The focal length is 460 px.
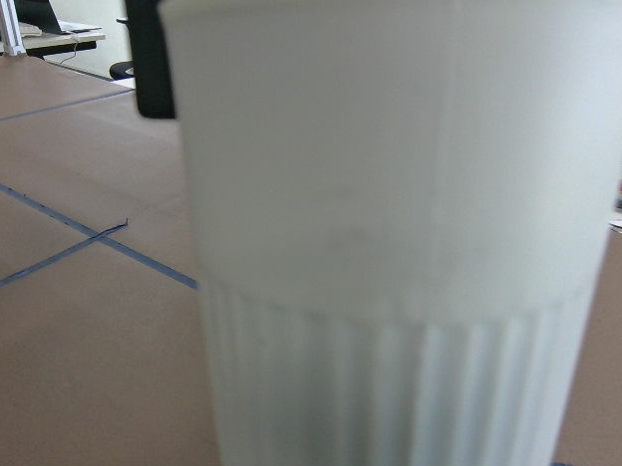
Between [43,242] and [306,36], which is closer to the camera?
[306,36]

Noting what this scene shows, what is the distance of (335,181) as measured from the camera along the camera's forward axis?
0.353 ft

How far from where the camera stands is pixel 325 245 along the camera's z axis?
0.377ft

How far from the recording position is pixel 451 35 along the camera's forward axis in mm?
124

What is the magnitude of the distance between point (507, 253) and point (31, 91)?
1.015 meters

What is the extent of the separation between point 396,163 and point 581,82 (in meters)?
0.078

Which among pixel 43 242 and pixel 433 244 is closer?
pixel 433 244

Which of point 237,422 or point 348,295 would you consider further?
point 237,422

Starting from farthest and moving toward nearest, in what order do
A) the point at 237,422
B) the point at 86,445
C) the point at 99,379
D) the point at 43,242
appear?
the point at 43,242 > the point at 99,379 > the point at 86,445 > the point at 237,422

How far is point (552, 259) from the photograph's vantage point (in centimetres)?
12.5

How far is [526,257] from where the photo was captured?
0.120 meters

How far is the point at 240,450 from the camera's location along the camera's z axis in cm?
14.1

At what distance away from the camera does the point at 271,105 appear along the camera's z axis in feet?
0.335

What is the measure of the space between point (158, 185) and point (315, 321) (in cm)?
52.8

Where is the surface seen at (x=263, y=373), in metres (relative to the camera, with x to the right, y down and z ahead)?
(-0.013, 0.040, 0.130)

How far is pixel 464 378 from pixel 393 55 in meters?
0.092

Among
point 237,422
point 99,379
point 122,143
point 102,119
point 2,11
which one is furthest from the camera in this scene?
point 2,11

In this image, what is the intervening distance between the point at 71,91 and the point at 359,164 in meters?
0.983

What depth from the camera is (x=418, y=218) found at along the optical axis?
109mm

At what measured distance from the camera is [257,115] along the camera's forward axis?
0.104 metres

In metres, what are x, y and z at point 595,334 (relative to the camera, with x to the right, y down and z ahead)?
(0.262, 0.093, 0.424)

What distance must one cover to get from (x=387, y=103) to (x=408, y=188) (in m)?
0.020

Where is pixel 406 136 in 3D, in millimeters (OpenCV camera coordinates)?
(21, -21, 102)
